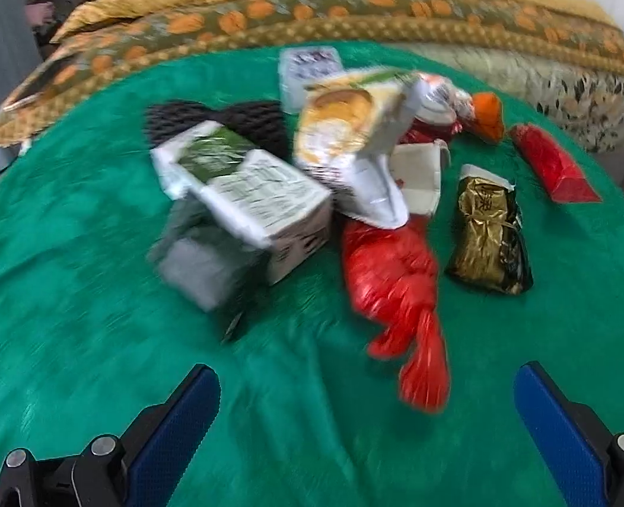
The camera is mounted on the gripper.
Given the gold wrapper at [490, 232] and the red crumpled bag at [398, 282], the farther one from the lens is the gold wrapper.
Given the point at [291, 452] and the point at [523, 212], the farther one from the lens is the point at [523, 212].
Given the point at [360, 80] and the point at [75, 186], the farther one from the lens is the point at [75, 186].
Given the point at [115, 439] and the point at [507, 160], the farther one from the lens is the point at [507, 160].
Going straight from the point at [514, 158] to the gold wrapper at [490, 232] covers 13.0 cm.
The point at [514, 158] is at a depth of 27.7 cm.
